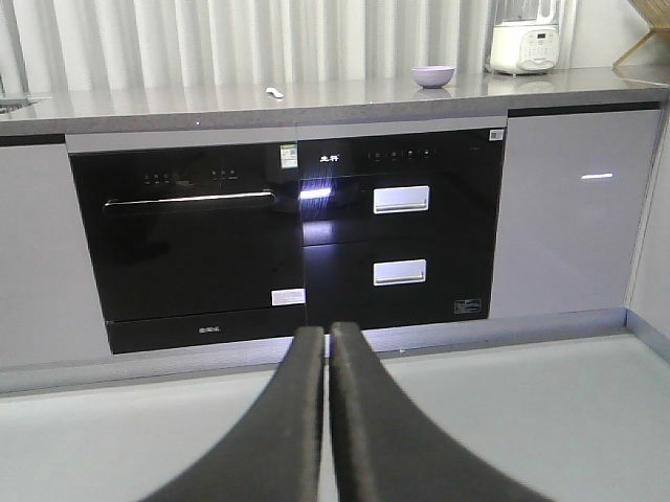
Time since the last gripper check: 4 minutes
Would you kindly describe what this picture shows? The picture shows a long counter with a few items on top, above grey cabinets with built-in black panels, and a pale floor in front.
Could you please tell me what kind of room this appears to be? A kitchen
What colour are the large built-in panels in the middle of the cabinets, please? Black
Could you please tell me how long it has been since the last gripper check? It has been 4 minutes since the last gripper check.
How far off is the spot at pixel (442, 140) from whoever took this picture, in m? approximately 1.44 m
How far back from the lens is the lavender bowl at pixel (434, 76), in m? approximately 1.56 m
